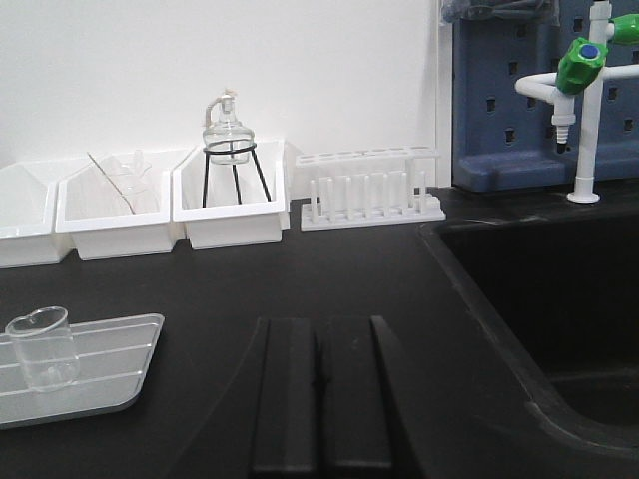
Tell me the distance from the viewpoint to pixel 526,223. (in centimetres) 69.8 centimetres.
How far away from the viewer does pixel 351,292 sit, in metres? 0.545 metres.
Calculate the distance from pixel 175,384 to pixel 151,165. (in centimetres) 51.6 centimetres.
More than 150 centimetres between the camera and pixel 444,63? No.
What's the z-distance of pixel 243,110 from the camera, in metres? 0.844 metres.
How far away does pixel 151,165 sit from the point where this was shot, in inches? 33.2 inches.
